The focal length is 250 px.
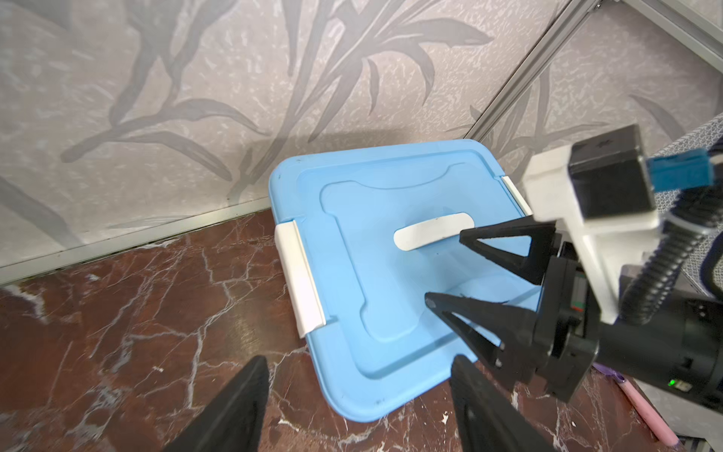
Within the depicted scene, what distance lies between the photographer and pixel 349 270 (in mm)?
238

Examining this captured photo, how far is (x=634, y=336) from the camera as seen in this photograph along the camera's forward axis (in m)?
0.141

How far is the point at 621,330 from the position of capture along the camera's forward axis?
14.4 centimetres

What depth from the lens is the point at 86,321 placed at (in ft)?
0.995

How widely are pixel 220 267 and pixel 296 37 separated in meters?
0.302

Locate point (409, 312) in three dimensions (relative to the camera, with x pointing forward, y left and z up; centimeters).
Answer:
(23.4, -4.5, -7.6)

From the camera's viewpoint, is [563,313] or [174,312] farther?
[174,312]

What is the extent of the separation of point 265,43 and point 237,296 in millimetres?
301

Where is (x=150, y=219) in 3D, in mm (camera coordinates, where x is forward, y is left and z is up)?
(379, 314, 7)

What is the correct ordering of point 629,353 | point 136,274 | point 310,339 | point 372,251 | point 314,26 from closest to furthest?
point 629,353
point 310,339
point 372,251
point 314,26
point 136,274

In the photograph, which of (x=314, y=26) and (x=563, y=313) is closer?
(x=563, y=313)

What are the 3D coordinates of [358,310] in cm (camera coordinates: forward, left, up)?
(22.3, 0.2, -7.0)

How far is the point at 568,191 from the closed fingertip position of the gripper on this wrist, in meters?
0.126

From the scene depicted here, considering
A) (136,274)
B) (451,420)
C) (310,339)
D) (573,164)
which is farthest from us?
(451,420)

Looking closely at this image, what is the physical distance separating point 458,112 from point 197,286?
1.973 feet

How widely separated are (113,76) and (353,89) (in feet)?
0.887

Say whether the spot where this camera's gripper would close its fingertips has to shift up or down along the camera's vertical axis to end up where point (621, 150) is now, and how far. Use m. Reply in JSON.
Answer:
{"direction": "up", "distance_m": 0.081}

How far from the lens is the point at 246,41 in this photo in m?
0.261

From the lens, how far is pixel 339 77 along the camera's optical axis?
0.351 m

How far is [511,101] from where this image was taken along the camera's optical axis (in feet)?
1.930

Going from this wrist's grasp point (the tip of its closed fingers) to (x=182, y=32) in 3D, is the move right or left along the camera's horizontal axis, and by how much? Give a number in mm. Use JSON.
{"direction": "left", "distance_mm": 160}

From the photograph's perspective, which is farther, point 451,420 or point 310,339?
point 451,420

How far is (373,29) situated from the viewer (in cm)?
31.9

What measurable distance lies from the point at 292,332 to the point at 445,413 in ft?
0.824

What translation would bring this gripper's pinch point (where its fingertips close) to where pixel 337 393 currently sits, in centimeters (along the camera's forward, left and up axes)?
(9.3, 1.6, -6.5)

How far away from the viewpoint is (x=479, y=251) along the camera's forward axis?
0.811ft

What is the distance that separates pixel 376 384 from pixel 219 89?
12.70 inches
